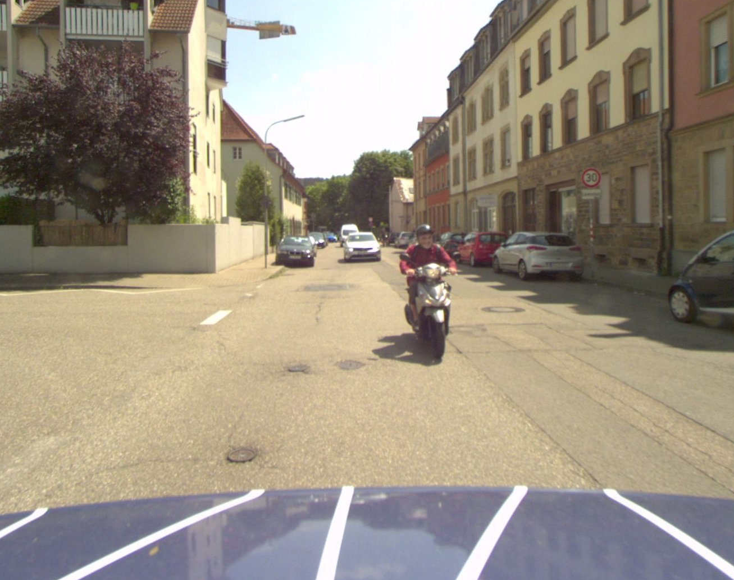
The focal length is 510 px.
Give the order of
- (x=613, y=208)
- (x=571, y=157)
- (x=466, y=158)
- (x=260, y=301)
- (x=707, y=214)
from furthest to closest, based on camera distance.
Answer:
(x=466, y=158) → (x=571, y=157) → (x=613, y=208) → (x=707, y=214) → (x=260, y=301)

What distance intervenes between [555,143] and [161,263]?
1672 centimetres

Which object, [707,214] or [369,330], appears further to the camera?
[707,214]

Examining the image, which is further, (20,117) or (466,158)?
(466,158)

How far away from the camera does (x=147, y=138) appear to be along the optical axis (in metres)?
15.1

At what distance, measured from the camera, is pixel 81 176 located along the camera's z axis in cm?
1474

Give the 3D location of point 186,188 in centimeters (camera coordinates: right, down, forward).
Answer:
(-668, -377, 1828)

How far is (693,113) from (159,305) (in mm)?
14482

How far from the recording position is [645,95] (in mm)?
15619

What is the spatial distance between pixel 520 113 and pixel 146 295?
20.4 meters

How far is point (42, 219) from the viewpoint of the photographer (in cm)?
1866

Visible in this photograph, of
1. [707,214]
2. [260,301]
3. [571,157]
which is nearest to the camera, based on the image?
[260,301]

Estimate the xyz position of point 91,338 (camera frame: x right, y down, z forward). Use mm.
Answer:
(-4256, 721, 7857)

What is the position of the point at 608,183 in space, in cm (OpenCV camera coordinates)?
(857, -387, 1824)

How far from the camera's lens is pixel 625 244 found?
17064mm

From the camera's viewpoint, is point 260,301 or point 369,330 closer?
point 369,330

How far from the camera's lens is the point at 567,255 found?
1487 cm

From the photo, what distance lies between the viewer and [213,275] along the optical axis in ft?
57.3

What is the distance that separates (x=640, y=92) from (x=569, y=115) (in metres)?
4.88

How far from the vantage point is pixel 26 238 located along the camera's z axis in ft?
53.5

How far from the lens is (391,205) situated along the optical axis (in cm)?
7678

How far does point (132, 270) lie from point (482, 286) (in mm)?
11410

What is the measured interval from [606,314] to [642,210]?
8.14 m
